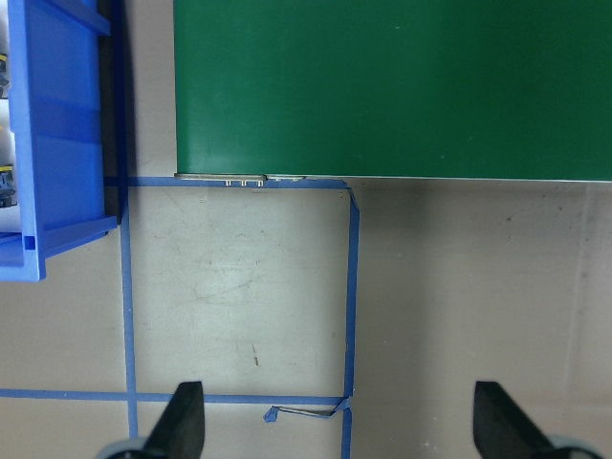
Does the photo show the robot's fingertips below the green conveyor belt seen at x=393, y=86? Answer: yes
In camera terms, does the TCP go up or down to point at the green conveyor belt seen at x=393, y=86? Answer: up
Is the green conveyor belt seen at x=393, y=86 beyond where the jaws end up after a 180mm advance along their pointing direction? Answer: yes
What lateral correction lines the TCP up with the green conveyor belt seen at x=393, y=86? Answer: 57mm right
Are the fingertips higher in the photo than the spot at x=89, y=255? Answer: no
